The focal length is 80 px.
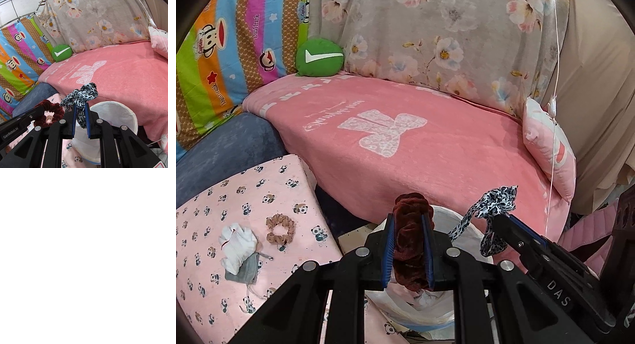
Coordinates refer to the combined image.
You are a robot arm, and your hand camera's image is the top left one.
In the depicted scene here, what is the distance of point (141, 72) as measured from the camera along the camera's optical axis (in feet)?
1.051

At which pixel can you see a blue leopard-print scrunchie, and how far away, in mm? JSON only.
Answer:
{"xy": [81, 97], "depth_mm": 120}

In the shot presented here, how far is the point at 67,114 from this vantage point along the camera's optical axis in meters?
0.090

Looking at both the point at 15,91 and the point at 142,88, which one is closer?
the point at 142,88

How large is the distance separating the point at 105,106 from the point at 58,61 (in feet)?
3.881

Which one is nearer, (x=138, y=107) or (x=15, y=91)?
(x=138, y=107)

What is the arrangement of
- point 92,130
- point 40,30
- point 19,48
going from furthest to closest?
point 40,30, point 19,48, point 92,130

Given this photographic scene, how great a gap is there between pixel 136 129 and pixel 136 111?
3.49 inches

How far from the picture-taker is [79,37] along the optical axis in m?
0.966

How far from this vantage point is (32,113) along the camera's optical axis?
0.107 metres

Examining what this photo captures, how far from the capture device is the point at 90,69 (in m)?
0.574

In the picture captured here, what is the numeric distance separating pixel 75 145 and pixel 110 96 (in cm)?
24.2

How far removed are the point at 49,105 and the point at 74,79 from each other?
0.400 metres

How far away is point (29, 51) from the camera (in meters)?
0.911

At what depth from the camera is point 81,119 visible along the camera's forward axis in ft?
0.372

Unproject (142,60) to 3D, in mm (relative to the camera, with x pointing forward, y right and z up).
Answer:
(370, 347, 141)

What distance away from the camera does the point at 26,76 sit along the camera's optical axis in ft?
3.103

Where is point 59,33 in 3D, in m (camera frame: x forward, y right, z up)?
(1.047, -0.386, 0.799)

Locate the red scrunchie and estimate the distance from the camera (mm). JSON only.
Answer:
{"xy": [58, 110], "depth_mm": 166}
